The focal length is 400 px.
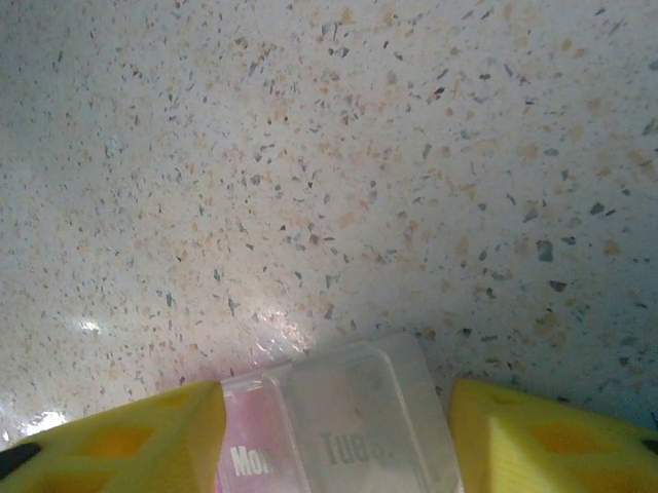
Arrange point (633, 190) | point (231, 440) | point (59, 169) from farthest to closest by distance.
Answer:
point (59, 169) > point (231, 440) > point (633, 190)

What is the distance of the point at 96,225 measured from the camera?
17.4cm

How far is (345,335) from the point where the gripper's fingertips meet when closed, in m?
0.02

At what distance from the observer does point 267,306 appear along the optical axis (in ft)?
0.41

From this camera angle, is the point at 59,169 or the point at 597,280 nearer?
the point at 597,280

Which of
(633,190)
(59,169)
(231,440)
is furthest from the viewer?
(59,169)

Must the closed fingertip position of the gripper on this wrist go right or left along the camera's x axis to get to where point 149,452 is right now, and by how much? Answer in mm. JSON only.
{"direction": "left", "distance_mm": 29}

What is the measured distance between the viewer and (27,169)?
8.13 inches

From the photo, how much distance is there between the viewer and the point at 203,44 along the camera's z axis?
139mm

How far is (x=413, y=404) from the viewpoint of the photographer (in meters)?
0.09

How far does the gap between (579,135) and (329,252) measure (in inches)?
2.55

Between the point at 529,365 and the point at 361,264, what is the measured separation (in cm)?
4.6

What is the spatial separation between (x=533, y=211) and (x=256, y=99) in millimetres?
88

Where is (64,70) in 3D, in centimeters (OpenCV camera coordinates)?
(-12.5, -8.5, 18.8)

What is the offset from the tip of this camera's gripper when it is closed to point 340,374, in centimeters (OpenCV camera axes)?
(0.1, -0.4, 0.5)

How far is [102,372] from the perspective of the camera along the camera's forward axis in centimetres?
17.1

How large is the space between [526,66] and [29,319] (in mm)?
242

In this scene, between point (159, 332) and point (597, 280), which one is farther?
point (159, 332)

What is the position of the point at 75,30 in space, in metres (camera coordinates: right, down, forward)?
(-0.117, -0.101, 0.183)

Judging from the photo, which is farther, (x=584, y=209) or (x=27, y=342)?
(x=27, y=342)

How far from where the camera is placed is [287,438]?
0.11 metres

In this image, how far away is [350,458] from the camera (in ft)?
0.32

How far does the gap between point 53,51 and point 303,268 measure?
178mm

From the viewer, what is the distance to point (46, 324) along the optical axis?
0.20 m

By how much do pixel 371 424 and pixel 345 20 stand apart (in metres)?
0.11

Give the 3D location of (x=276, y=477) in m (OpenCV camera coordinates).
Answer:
(-0.015, 0.064, 0.113)

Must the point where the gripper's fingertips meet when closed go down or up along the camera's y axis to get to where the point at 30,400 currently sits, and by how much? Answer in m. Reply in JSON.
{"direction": "down", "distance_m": 0.042}
